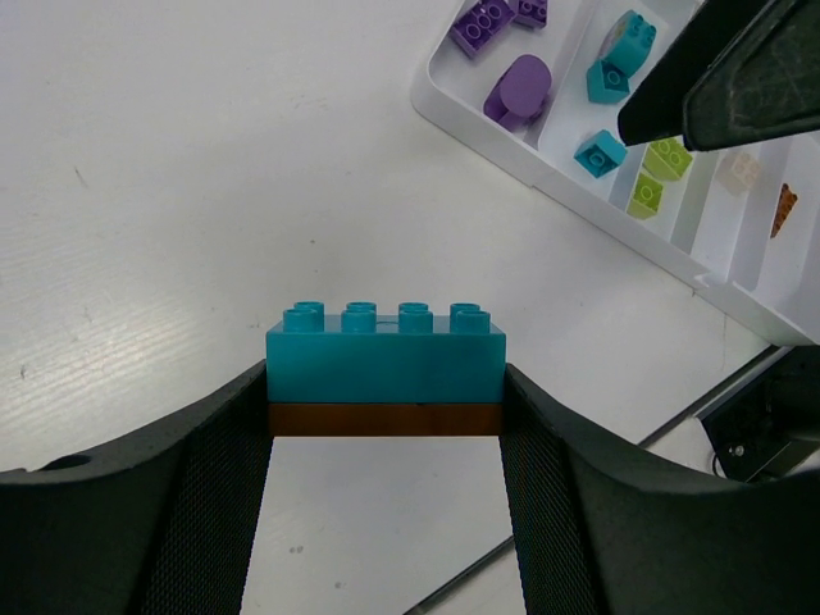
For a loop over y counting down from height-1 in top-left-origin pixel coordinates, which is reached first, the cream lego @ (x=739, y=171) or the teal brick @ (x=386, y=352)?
The teal brick
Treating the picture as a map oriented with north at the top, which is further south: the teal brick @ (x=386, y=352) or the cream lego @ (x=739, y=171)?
The teal brick
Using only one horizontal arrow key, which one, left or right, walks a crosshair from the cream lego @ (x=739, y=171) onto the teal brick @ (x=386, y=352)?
Left
